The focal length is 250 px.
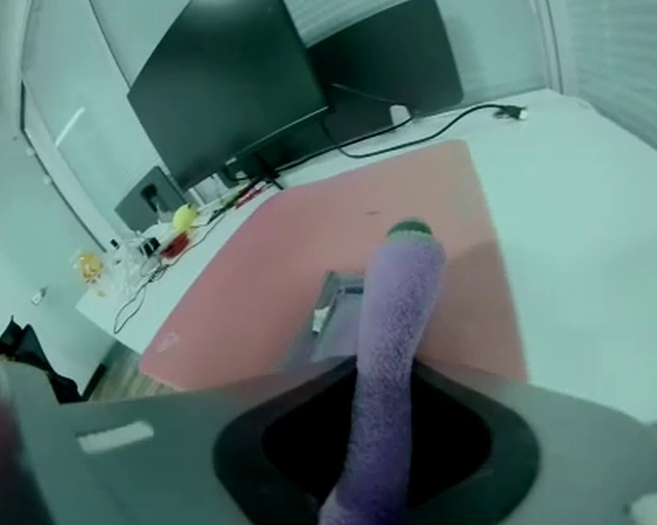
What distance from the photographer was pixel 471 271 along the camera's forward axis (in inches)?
6.92

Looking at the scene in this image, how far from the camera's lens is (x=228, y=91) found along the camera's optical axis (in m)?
0.485

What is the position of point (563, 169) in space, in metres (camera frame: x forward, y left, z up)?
(0.186, -0.253, 0.100)

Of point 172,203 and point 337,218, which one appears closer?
point 337,218

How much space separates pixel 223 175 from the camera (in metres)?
0.874

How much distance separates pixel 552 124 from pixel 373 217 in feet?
1.050

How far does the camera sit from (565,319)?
113 mm

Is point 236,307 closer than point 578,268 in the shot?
No

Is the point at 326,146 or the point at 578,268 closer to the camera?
the point at 578,268

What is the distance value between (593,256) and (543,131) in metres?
0.260

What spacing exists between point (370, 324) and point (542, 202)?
0.711 feet

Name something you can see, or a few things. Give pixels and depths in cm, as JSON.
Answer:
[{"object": "cloth", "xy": [395, 314], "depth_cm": 9.6}]

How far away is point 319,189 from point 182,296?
0.327 m

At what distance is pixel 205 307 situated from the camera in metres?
0.354

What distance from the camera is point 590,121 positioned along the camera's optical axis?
0.205 meters

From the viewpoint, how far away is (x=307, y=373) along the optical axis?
91 millimetres

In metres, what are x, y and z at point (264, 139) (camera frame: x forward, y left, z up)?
(0.539, 0.153, 0.274)

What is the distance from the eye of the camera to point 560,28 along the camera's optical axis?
0.242m
